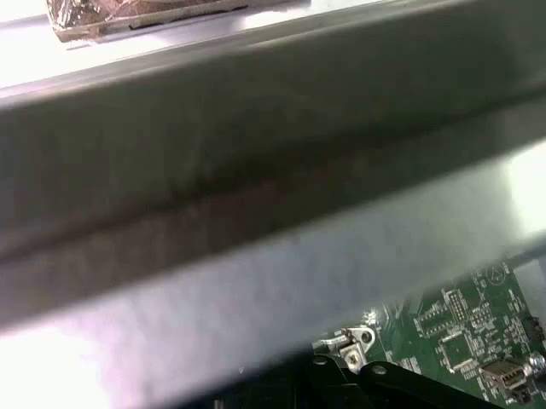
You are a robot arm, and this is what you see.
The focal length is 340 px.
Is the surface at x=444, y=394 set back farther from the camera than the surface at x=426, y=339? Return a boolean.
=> False
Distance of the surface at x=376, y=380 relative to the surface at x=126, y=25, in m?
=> Approx. 0.230 m
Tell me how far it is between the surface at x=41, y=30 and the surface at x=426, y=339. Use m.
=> Approx. 0.277 m
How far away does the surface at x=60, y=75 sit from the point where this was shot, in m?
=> Approx. 0.192 m
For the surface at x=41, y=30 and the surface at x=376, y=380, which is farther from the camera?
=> The surface at x=41, y=30
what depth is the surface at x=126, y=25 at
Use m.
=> Approx. 0.200 m
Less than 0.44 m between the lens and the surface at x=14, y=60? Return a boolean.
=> True
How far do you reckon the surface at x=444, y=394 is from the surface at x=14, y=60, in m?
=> Approx. 0.262 m
